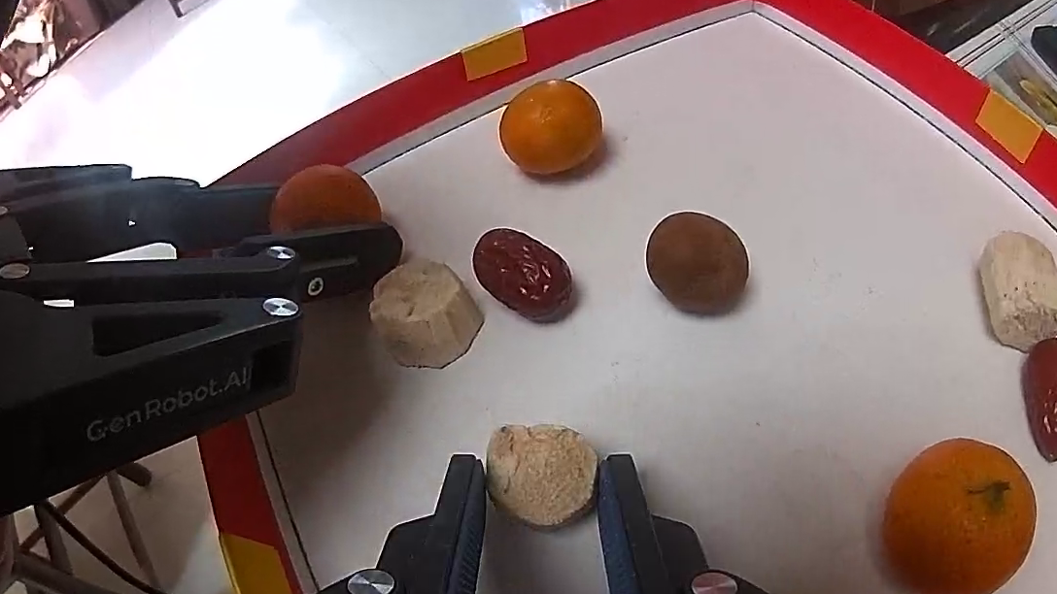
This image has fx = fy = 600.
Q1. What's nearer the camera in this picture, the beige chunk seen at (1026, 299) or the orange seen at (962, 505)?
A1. The orange

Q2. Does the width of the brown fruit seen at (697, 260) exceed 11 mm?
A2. Yep

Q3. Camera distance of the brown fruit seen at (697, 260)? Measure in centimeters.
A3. Approx. 14 cm

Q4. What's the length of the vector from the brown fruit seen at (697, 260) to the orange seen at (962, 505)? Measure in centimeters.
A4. Approx. 8 cm

